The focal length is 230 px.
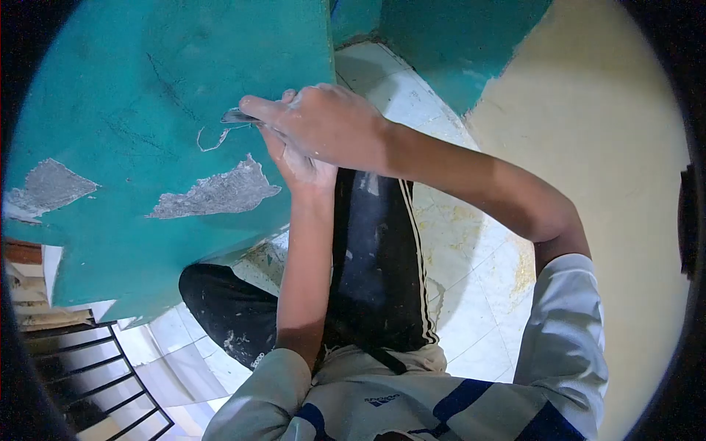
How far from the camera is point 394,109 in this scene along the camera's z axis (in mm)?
863

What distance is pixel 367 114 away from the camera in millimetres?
189

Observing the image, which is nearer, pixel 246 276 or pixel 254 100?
pixel 254 100

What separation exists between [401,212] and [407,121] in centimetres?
62.1

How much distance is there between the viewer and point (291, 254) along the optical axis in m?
0.29

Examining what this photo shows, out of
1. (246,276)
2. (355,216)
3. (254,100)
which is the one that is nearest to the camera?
(254,100)

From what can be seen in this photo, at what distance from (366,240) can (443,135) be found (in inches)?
27.84

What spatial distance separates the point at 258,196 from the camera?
421mm

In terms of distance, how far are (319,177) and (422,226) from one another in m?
0.62

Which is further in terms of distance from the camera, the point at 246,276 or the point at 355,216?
the point at 246,276

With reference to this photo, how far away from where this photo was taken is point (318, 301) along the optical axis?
1.039 ft

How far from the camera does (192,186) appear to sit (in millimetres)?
252

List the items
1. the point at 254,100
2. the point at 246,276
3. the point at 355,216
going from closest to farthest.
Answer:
1. the point at 254,100
2. the point at 355,216
3. the point at 246,276

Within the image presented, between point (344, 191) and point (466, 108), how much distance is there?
0.74 m

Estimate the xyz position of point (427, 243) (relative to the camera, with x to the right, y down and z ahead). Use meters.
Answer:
(0.282, 0.078, 0.789)

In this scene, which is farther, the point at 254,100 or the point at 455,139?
the point at 455,139

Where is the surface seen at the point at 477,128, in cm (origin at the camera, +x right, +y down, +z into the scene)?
(53.0, -39.1, 78.0)

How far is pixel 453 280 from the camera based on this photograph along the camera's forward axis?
2.527ft

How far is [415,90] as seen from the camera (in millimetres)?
876

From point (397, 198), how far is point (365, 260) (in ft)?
0.41

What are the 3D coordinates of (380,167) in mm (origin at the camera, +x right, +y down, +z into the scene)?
(28, -51, 203)

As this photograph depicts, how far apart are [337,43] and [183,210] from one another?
1.11 metres

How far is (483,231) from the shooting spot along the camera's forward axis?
796mm
